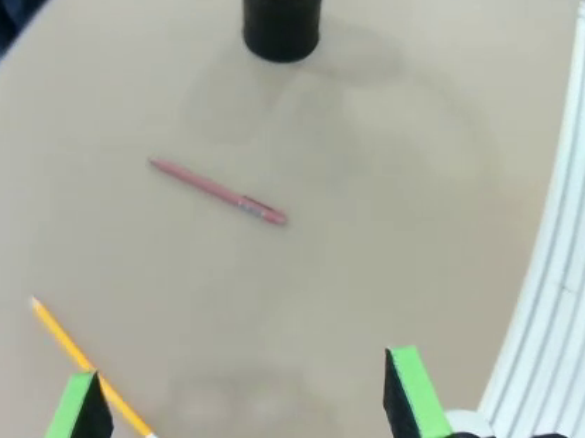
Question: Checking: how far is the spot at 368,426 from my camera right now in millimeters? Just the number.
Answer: 408

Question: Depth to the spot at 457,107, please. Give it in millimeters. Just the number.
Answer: 509

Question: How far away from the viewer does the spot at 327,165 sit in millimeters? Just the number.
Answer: 480

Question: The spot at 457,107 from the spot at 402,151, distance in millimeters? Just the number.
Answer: 85

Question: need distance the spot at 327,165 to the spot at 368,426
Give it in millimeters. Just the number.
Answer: 239

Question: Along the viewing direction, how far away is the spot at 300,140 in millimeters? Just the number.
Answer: 487

